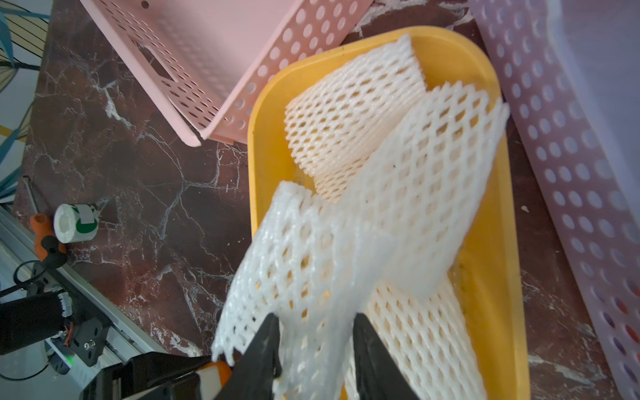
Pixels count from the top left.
the tape roll left/right of gripper	left
the tape roll distance to camera	13 inches
EE vertical move in image to aim at the yellow tray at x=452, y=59	up
alignment offset from the tool axis to the pink basket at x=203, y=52	5 inches to the left, 4 inches up
the yellow tray L/R of the jaws	right
